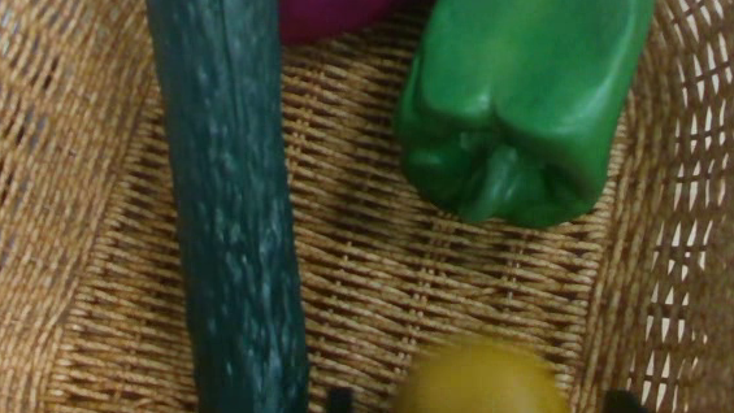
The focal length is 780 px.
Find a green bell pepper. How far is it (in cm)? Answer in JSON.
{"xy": [526, 59], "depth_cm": 20.9}
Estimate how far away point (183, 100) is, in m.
0.215
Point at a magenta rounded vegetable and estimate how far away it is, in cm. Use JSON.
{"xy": [325, 4], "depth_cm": 25.8}
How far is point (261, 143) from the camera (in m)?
0.218
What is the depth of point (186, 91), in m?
0.214
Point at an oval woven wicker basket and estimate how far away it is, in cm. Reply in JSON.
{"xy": [63, 390], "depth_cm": 25.9}
